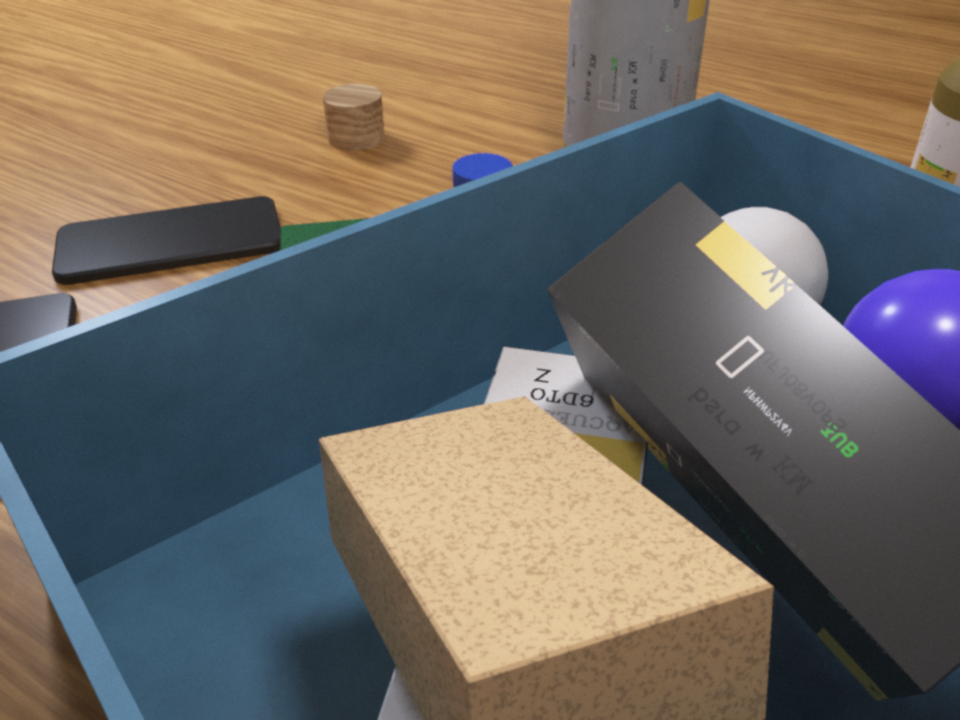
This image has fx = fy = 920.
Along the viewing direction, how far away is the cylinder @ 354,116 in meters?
0.708m
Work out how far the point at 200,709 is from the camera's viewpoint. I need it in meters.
0.344m
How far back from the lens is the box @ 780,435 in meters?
0.273m
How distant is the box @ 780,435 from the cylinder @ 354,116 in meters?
0.518m
